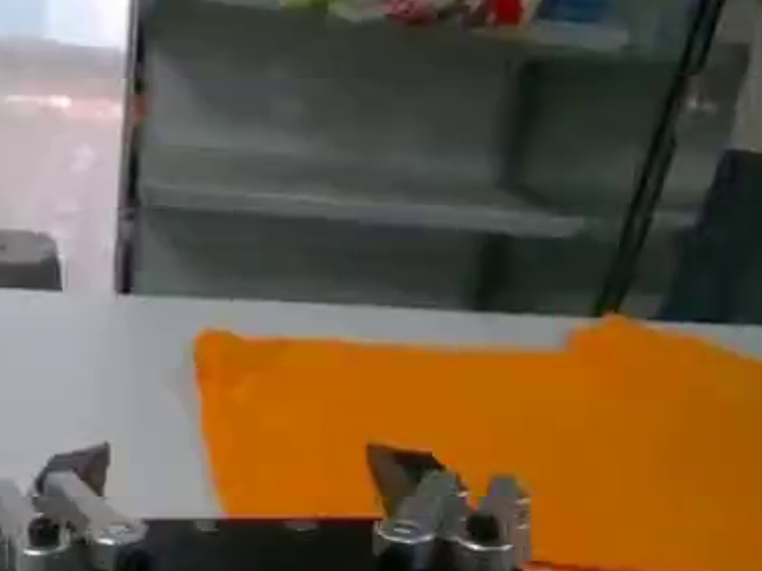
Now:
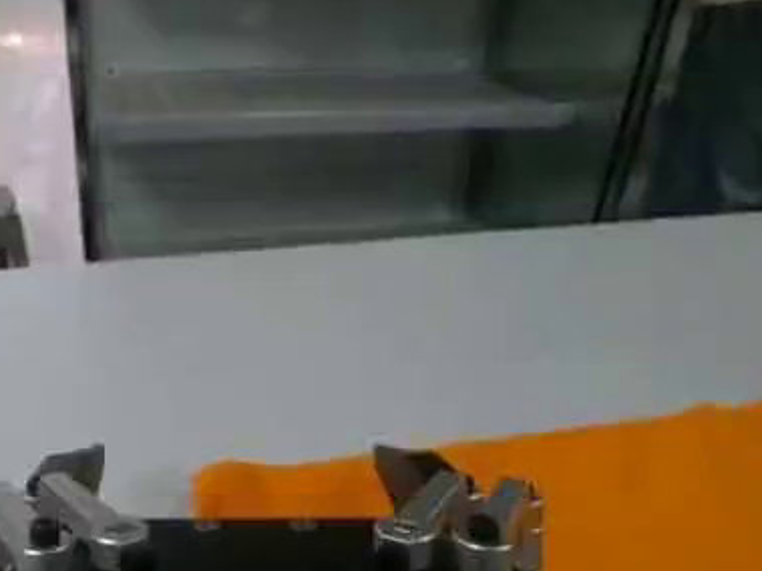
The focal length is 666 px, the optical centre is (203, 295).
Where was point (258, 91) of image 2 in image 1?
[292, 176]
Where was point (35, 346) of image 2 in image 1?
[103, 352]
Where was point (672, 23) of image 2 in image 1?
[671, 159]
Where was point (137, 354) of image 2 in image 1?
[184, 368]
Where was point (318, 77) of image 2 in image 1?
[348, 170]
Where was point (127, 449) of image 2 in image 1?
[176, 430]
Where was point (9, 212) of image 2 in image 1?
[49, 257]
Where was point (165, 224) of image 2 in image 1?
[192, 287]
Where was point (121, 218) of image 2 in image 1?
[155, 274]
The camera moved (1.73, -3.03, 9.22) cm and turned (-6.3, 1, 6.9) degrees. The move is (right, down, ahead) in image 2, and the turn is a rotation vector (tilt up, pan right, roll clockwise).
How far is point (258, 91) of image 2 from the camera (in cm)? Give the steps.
Match in image 1: (292, 176)
Lens distortion: small
With the camera's turn undone = (292, 176) rotated by (6.3, -1, -6.9) degrees = (263, 90)
Parallax in x = 263 - 258 = 5 px, too small to triangulate
Depth: about 129.5 cm
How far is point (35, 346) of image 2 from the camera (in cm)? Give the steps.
Match in image 1: (103, 352)
Lens distortion: small
With the camera's turn undone = (103, 352) rotated by (6.3, -1, -6.9) degrees = (95, 291)
Parallax in x = 95 - 35 = 60 px
Pixels from centre = 95 - 203 = -108 px
Depth = (focal length * move right - pixels from centre * move ahead) / parallax = (666 * 1.73 - (-108) * 9.22) / 60 = (1152.18 - (-995.76)) / 60 = 2147.94 / 60 = 35.8 cm
